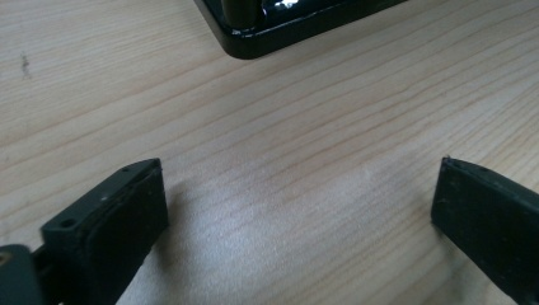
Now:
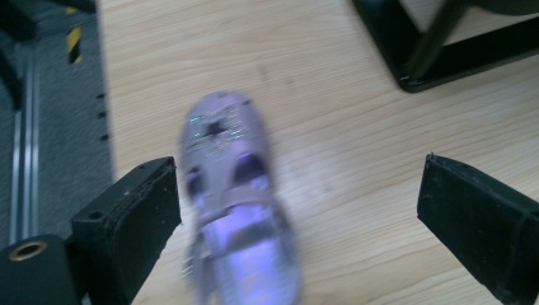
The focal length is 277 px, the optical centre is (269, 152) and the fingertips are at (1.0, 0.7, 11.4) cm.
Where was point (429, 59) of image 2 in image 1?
out of view
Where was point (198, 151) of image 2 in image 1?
out of view
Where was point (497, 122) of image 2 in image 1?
[402, 90]
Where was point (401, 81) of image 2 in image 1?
[234, 37]
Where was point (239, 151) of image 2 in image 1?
out of view
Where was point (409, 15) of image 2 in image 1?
out of view
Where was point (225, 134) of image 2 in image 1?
out of view
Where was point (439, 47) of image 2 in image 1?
out of view
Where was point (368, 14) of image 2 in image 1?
out of view
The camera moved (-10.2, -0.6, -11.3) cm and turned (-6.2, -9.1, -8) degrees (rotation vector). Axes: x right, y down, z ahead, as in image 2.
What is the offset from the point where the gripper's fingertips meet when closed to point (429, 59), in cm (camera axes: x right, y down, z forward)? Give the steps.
In image 1: out of view, so can't triangulate
Estimated depth ~ 20.4 cm
Right of the camera ~ 11.9 cm
Down from the camera ~ -7.0 cm
Offset = (right, down, depth) - fingertips = (11.9, -7.0, 20.4) - (1.0, 0.7, 11.4) = (10.9, -7.7, 9.0) cm
Between the fingers? no
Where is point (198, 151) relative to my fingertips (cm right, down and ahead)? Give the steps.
In image 1: out of view, so can't triangulate
Estimated depth ~ 18.3 cm
Right of the camera = (x - centre x) * depth / focal length = (198 - 269) * 18.3 / 277 = -4.7 cm
Down from the camera = (y - centre y) * depth / focal length = (151 - 152) * 18.3 / 277 = -0.1 cm
Offset = (right, down, depth) - fingertips = (-4.7, -0.1, 18.3) - (1.0, 0.7, 11.4) = (-5.7, -0.8, 6.9) cm
Between the fingers? no
